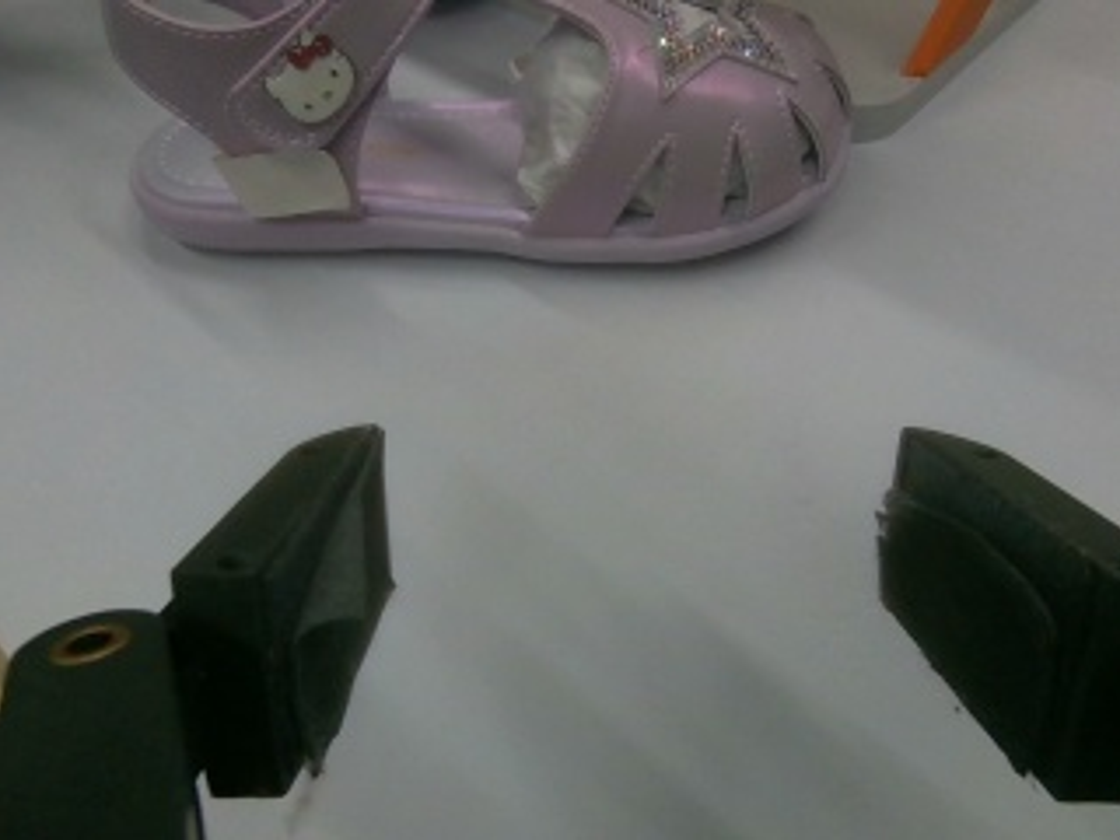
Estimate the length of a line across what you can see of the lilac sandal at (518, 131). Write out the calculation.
True size ≈ 16.8 cm
Endpoints: (162, 131), (848, 131)
Apparent size = 848 − 162 = 686 px
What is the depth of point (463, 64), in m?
0.247
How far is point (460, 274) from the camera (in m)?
0.184
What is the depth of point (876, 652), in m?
0.129
